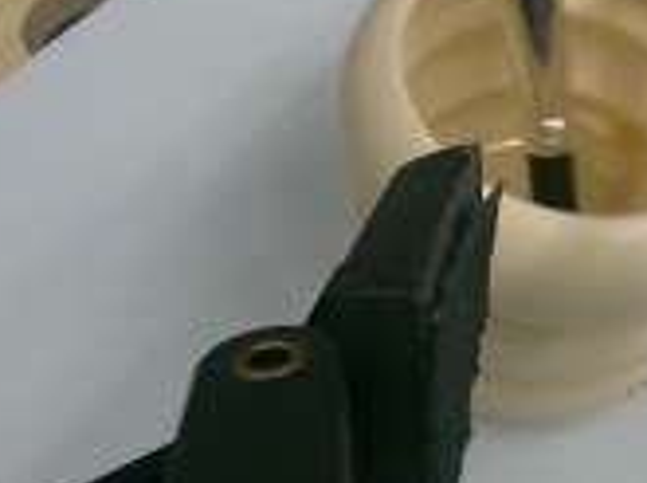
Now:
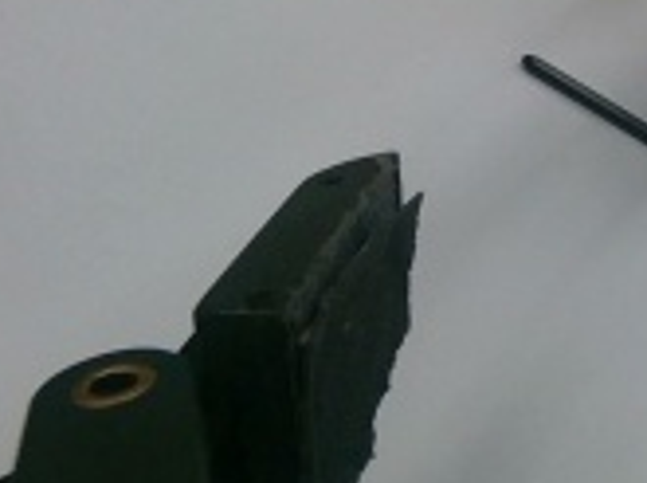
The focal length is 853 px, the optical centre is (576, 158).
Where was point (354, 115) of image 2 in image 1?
out of view
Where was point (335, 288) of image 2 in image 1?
on the gripper
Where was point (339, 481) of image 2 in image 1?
on the gripper
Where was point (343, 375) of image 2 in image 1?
on the gripper
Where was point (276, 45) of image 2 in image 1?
out of view
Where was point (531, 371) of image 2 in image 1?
out of view
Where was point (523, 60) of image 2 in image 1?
out of view
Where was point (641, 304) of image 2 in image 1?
out of view
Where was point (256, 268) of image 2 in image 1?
on the gripper
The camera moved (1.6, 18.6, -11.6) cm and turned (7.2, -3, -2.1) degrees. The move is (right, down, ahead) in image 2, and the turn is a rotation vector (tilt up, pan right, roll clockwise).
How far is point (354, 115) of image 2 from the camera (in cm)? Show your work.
Match in image 1: out of view, so can't triangulate
Depth by eye ≈ 27.1 cm
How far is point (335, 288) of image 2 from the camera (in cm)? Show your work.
Match in image 1: it moves with the camera, so can't triangulate
Depth by eye ≈ 7.5 cm
